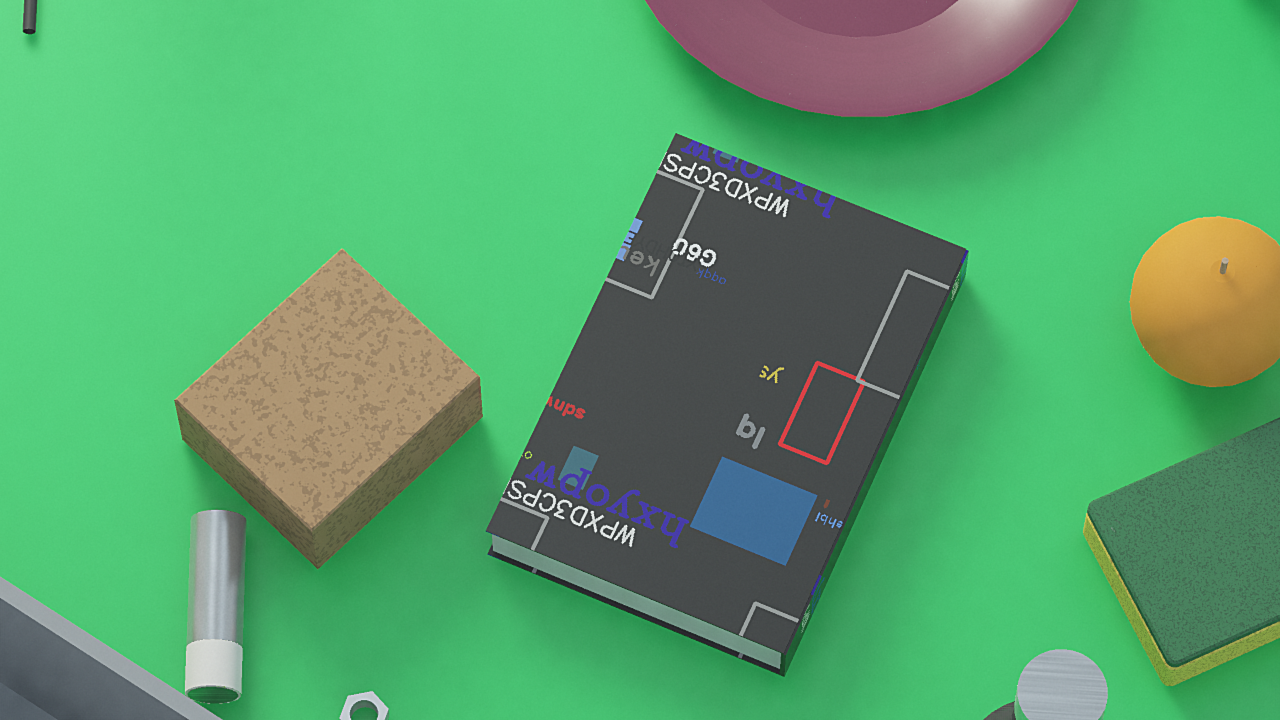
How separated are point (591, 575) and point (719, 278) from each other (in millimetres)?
127

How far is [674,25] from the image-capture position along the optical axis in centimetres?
222.8

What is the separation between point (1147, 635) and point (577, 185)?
0.940 feet

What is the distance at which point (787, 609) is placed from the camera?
6.990 ft

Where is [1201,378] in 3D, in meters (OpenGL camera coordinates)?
(0.211, -0.007, -2.162)

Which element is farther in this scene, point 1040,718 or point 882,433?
point 882,433

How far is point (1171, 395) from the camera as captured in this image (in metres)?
2.191

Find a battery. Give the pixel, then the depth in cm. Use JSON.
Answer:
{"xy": [215, 606], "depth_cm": 213.7}

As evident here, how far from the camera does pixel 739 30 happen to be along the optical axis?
2236mm

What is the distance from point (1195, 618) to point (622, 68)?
0.320 m

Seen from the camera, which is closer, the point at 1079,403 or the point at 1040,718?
the point at 1040,718

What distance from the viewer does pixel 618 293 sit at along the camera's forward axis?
217.9cm

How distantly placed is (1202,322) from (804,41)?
0.206m

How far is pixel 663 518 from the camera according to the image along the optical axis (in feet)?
7.035

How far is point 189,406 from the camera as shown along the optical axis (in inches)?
84.40

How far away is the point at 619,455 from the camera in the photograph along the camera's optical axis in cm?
215.4

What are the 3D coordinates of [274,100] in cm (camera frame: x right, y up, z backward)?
(-14.2, 10.1, -223.8)

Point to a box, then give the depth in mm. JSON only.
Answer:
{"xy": [329, 408], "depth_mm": 2143}

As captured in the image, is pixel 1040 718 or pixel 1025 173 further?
pixel 1025 173
